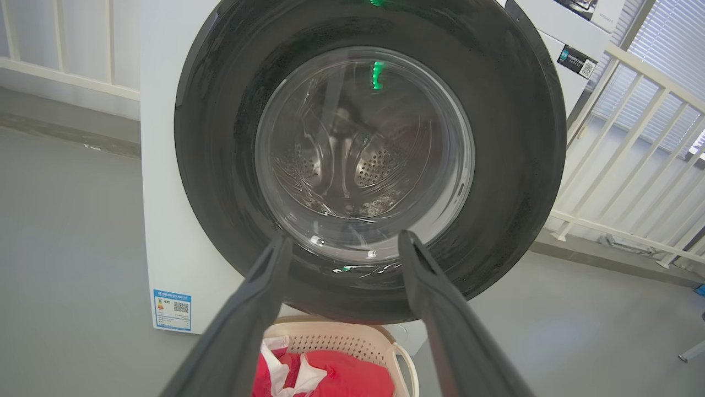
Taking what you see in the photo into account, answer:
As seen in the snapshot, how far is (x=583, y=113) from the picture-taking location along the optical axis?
3.535 ft

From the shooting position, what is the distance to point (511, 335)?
2.584 ft

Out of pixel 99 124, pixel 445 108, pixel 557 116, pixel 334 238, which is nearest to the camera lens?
pixel 557 116

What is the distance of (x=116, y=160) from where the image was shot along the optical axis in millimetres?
884

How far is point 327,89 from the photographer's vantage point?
34.4cm

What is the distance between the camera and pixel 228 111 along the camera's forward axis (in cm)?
31.4

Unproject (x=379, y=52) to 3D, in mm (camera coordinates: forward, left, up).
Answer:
(309, -31, 162)

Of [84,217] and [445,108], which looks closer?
[445,108]

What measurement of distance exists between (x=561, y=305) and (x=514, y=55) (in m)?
1.126

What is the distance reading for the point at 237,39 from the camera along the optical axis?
0.890 feet

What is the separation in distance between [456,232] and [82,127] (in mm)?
1161

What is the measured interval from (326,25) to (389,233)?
1.025ft

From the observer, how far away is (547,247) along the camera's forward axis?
1.275m

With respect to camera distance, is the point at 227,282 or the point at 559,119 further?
the point at 227,282

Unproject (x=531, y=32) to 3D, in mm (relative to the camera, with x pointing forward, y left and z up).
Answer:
(256, -177, 157)

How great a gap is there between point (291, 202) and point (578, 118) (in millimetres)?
1274

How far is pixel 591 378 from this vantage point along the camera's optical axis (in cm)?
71.8

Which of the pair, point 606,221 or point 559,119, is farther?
point 606,221

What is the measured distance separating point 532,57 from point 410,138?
0.558 ft

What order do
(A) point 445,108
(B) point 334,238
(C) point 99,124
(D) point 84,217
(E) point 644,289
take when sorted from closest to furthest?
(A) point 445,108 < (B) point 334,238 < (D) point 84,217 < (C) point 99,124 < (E) point 644,289

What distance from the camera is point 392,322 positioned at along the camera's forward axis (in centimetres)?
39.3

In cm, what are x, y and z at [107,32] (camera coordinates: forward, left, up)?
(76.6, 74.3, 48.3)

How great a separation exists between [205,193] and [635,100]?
5.387 feet
